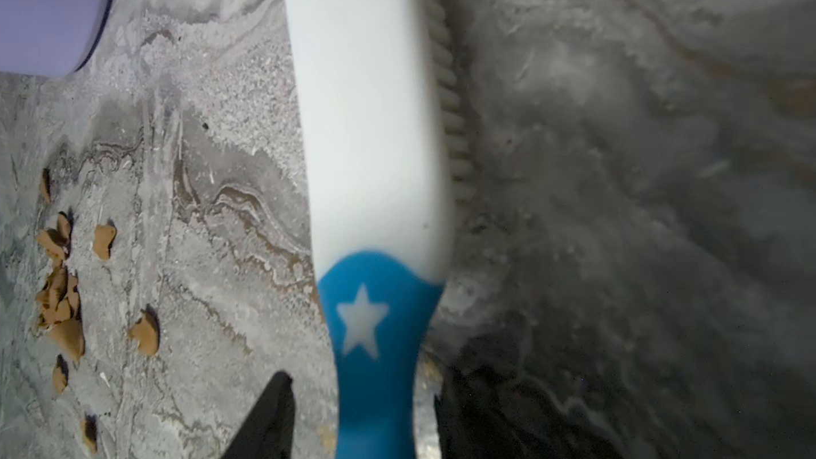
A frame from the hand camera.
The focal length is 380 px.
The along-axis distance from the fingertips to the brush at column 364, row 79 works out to 1.8 cm.
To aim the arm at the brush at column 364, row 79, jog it 0.1 cm left and 6.9 cm up.
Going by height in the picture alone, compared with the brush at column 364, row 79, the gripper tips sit lower.
